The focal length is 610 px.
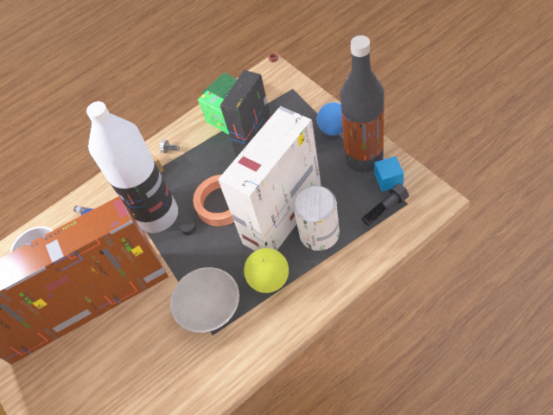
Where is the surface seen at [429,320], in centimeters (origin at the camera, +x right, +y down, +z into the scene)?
(46.5, 34.4, 185.9)

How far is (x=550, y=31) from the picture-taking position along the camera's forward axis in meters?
2.42

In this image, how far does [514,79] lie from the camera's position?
231.8 centimetres

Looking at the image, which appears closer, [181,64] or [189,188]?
[189,188]

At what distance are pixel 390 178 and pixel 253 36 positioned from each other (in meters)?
1.69

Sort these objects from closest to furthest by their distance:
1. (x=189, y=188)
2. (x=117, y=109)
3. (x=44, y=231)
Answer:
(x=44, y=231) < (x=189, y=188) < (x=117, y=109)

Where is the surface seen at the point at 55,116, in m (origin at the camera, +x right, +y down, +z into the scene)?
(-0.926, -0.382, 2.558)

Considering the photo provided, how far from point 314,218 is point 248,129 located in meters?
0.25

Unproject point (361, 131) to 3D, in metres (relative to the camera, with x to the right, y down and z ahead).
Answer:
(0.152, -0.135, 1.090)

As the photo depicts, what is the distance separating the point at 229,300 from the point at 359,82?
438mm

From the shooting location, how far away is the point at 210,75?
2558 mm

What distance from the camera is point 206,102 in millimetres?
1255

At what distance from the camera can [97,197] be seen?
4.117 feet

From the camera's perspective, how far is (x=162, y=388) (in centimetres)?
101.8

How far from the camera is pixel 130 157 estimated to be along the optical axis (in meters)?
1.00

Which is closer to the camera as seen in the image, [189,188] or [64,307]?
[64,307]

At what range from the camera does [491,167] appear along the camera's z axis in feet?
6.96

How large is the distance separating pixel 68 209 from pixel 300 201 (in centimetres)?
50.8

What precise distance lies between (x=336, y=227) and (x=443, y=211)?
8.17 inches

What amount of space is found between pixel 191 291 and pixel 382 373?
35.50 inches

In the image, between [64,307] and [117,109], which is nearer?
[64,307]

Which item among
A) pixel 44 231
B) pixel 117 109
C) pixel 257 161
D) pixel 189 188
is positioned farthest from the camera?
pixel 117 109

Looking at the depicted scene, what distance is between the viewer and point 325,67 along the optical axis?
8.166 ft
